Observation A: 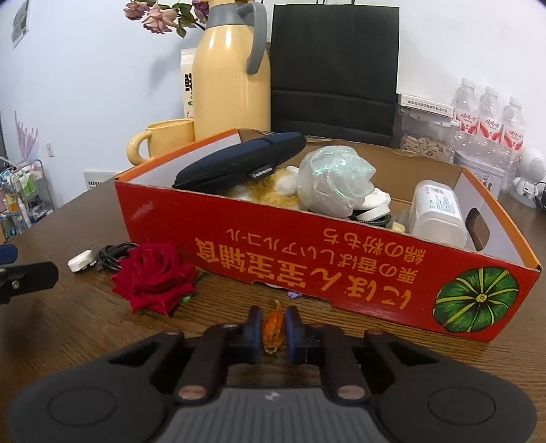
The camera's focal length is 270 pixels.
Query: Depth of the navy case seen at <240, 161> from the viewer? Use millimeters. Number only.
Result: 195
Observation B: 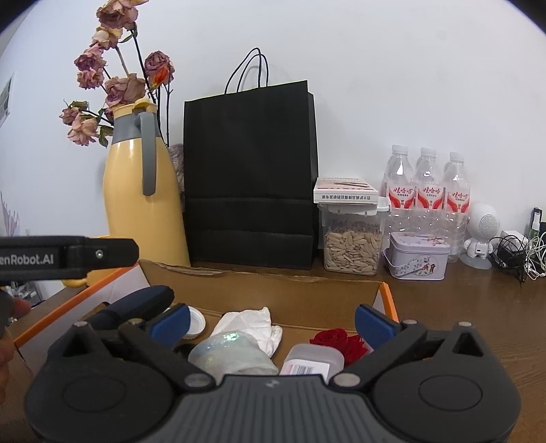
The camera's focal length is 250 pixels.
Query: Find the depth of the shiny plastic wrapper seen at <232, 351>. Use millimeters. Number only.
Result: 153
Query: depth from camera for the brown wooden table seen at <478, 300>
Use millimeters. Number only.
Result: 304
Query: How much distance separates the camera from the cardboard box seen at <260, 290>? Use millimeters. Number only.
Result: 291
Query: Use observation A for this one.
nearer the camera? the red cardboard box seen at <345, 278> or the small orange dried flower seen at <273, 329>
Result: small orange dried flower
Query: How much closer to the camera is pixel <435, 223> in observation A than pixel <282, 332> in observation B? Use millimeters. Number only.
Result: 120
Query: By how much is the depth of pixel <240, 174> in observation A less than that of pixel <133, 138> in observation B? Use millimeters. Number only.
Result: 133
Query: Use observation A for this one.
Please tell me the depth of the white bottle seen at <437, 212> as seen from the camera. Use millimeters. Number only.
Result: 168
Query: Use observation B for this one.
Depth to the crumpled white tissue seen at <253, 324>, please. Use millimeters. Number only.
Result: 277
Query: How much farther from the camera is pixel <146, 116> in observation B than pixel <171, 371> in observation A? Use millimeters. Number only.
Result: 225
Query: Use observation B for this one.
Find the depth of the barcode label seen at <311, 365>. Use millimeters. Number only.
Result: 152
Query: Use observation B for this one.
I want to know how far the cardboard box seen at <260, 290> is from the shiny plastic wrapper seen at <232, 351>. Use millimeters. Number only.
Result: 139
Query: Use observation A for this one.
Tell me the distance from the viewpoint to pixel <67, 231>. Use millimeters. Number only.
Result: 273
